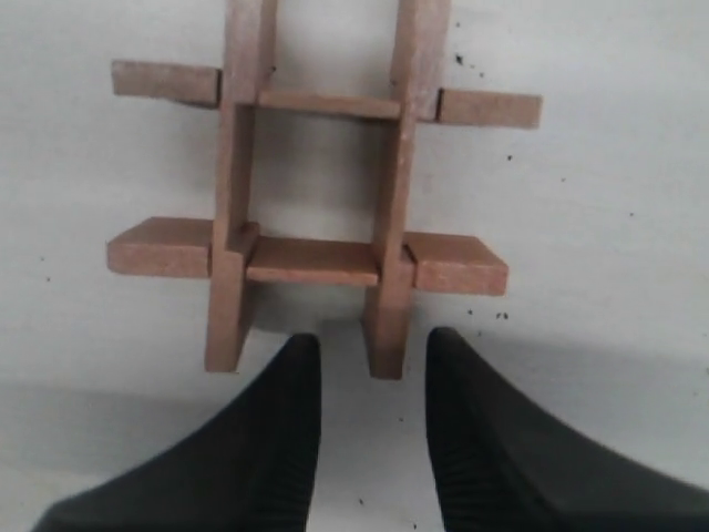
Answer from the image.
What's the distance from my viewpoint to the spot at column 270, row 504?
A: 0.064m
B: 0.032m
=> A
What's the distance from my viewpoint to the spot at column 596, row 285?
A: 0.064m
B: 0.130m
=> B
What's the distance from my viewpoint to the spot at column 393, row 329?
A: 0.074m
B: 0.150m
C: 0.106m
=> C
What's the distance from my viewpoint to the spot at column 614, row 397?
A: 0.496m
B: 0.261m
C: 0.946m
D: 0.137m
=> D
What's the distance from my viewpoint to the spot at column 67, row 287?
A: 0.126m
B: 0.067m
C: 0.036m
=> A
